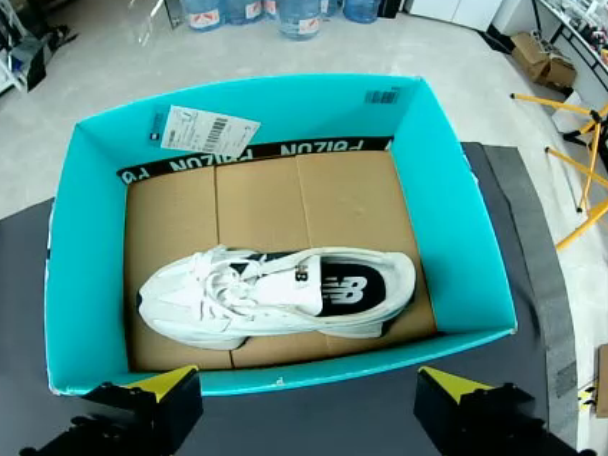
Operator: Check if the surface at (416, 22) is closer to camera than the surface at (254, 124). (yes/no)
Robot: No.
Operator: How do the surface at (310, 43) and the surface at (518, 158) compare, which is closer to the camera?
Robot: The surface at (518, 158).
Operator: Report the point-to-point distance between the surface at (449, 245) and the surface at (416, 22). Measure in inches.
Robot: 102.1 inches.
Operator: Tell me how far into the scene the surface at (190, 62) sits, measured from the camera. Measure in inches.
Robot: 64.5 inches.
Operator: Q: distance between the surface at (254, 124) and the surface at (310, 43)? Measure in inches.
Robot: 70.0 inches.
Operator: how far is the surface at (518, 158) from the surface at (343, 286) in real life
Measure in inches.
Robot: 17.9 inches.
